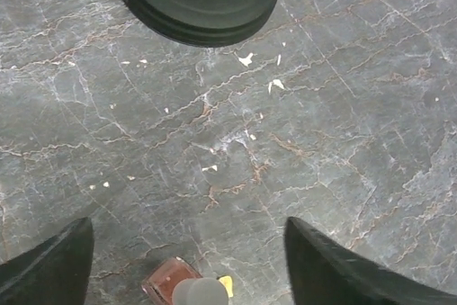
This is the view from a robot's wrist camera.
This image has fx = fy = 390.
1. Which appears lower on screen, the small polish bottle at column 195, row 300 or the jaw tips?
The small polish bottle at column 195, row 300
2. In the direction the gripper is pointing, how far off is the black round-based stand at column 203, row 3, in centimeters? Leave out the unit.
14.7
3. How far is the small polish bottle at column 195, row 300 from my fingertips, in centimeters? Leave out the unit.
2.6
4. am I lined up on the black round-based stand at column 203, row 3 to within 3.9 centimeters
Yes
